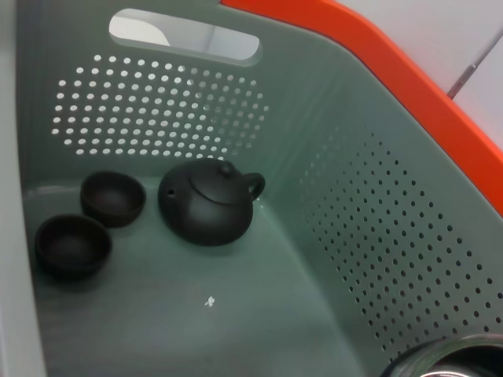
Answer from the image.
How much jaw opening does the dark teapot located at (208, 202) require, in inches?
3.2 inches
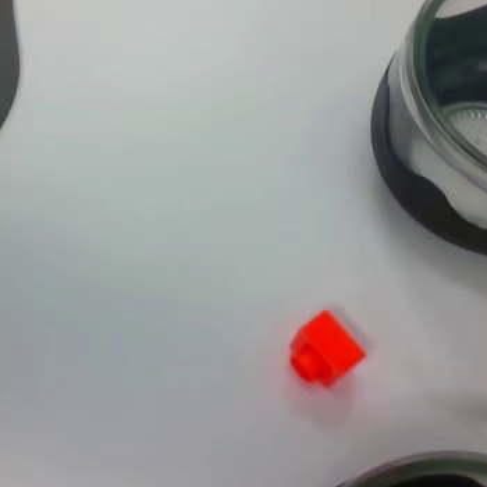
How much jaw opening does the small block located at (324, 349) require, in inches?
0.7 inches
